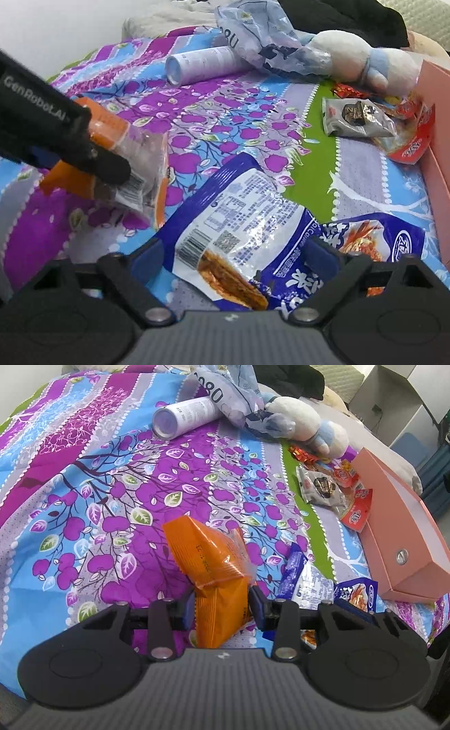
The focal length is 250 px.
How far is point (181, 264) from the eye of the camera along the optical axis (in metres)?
0.146

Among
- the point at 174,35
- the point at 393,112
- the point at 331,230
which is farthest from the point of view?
the point at 174,35

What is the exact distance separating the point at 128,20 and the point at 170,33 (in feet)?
1.074

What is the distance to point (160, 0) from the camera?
139.5 cm

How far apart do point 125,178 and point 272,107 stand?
0.791ft

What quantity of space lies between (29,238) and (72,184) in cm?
7.6

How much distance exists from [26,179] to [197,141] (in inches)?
7.33

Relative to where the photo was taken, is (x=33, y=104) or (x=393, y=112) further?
(x=393, y=112)

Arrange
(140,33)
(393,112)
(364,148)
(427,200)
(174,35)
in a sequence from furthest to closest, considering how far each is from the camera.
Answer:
(140,33) > (174,35) > (393,112) > (364,148) > (427,200)

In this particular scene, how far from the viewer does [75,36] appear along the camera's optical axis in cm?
91.9

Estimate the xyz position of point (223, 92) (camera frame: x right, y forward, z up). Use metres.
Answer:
(-0.004, 0.361, 0.136)

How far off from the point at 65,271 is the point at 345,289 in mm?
91

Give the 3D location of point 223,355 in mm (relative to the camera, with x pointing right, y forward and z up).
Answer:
(-1, 43, -36)

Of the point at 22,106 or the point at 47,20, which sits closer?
the point at 22,106

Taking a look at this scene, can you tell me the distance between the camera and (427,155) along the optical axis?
218 mm

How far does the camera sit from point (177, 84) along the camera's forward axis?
39.7cm

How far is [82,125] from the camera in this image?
95 millimetres

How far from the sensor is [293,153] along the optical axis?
0.238 meters

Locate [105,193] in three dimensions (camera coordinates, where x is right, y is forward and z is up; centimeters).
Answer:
(-7.8, 15.2, -0.7)

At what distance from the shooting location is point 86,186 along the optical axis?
0.486 ft

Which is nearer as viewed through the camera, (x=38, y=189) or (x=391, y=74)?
(x=38, y=189)

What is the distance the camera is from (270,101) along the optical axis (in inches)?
13.65

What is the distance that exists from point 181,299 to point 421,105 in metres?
0.378
